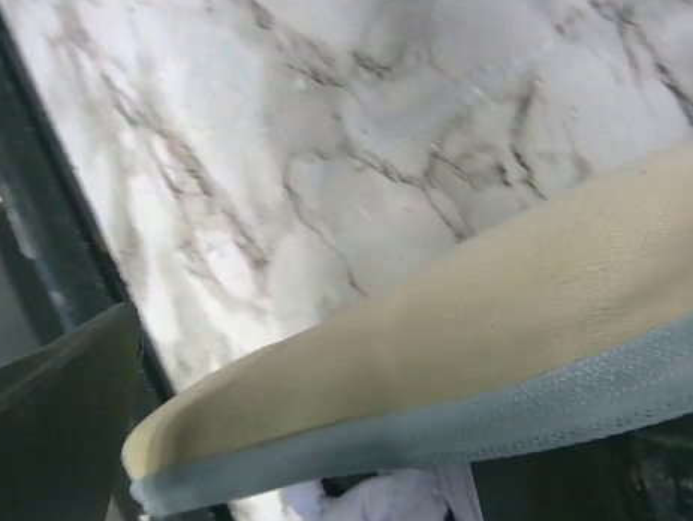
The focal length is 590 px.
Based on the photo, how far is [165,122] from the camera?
256 millimetres

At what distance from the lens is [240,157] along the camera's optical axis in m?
0.234

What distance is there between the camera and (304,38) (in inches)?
7.73

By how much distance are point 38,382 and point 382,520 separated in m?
0.101

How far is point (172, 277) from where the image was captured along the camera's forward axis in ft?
0.956

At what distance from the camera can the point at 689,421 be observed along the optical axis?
0.074 meters

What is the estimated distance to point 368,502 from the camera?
0.533 ft

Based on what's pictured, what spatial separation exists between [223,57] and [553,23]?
125 millimetres

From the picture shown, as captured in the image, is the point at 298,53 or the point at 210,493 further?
the point at 298,53

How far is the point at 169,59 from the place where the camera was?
0.241 metres

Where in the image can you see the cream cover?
[506,312]

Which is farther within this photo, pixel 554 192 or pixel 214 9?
pixel 214 9

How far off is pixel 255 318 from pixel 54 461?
166mm

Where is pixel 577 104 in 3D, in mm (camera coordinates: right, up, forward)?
(59, 40, 152)

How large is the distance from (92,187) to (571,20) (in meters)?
0.258

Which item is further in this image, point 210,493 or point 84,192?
point 84,192

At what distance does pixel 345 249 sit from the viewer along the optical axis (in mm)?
216

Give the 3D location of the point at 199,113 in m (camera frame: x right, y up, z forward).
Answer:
(-0.061, 0.062, 0.240)
